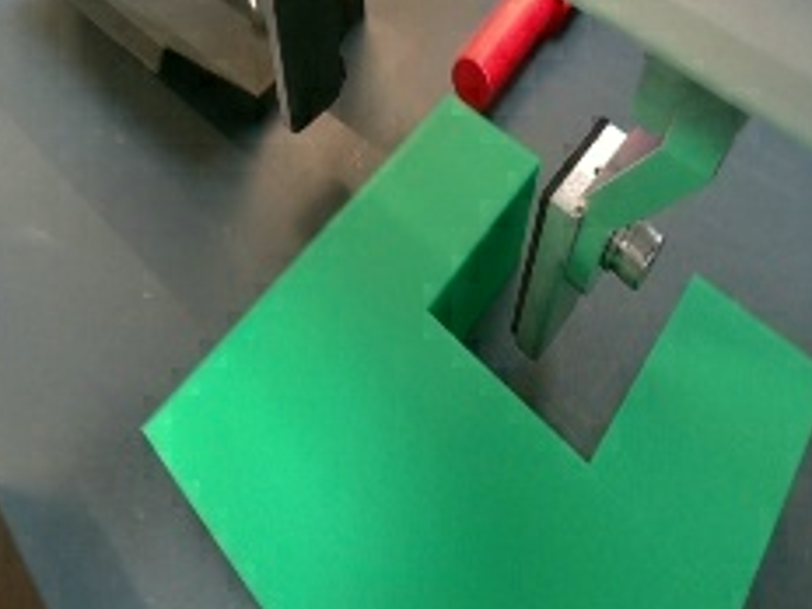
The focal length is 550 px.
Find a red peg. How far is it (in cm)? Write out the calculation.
Position in the image: (530, 15)
Edges: (483, 28), (525, 59)
Span in the image = sqrt((525 - 483)**2 + (59 - 28)**2) = 52 px
Actual span ~ 1.7 cm
Depth = focal length * actual span / span in the image = 550 * 1.7 / 52 = 18.0 cm
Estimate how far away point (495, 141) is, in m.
0.140
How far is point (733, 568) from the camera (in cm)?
9.4
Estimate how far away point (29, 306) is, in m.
0.162
